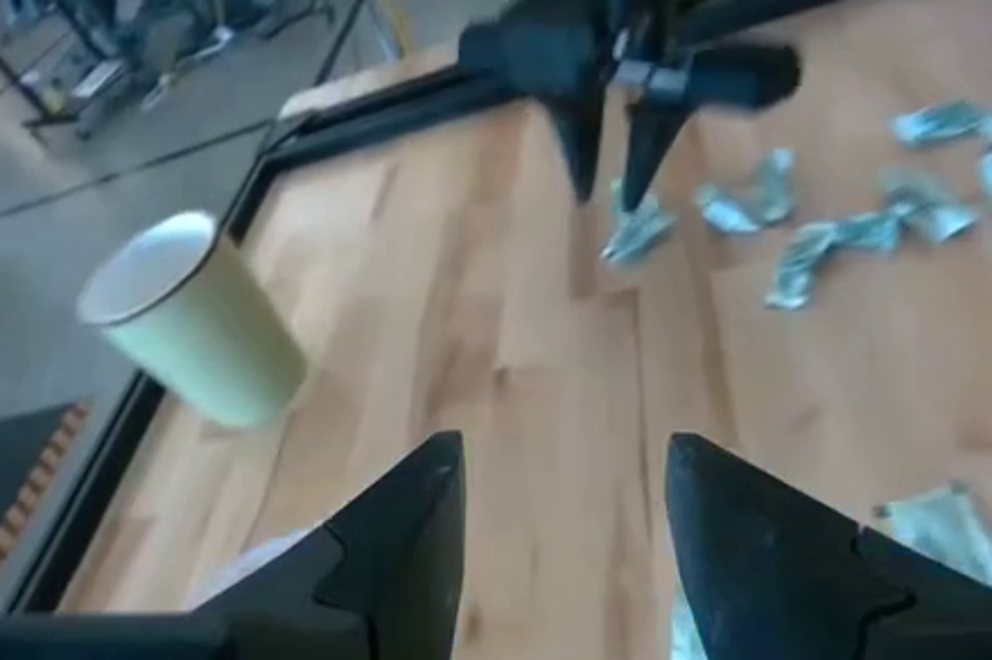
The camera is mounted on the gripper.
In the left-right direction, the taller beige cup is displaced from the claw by 194 millimetres to the left.
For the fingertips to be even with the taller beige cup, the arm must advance 295 millimetres.
